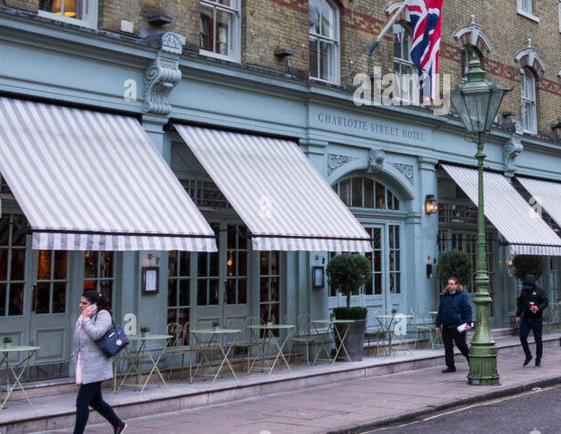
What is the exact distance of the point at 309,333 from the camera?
17571 millimetres

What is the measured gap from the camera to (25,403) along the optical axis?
1288 cm

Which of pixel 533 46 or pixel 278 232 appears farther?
pixel 533 46

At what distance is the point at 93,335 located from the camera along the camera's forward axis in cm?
1064

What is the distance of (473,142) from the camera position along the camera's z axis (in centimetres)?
2286

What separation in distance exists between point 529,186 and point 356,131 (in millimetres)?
7679

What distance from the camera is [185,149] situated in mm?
16082

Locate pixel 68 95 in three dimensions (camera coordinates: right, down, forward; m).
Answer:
(-3.10, -1.80, 14.17)

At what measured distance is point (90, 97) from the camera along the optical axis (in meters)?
14.4

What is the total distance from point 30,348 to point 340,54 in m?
9.53

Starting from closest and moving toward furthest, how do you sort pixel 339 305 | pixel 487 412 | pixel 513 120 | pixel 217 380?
1. pixel 487 412
2. pixel 217 380
3. pixel 339 305
4. pixel 513 120

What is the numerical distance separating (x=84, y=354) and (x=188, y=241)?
3.31 meters

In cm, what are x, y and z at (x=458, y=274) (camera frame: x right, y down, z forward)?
(385, 125, 2008)

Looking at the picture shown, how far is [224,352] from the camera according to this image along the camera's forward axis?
16.0 meters

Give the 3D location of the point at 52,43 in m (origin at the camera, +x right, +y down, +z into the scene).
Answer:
(-3.27, -2.52, 13.83)

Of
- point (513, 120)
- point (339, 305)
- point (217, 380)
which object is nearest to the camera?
point (217, 380)

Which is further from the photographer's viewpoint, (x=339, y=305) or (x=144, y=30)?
(x=339, y=305)

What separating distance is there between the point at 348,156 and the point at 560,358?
6.14 metres

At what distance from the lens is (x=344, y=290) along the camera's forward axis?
1746 cm

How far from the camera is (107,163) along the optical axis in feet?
45.5

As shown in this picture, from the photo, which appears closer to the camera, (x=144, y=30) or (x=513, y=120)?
(x=144, y=30)

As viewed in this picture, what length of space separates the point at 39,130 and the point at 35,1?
6.49 ft

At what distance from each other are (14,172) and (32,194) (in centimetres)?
40
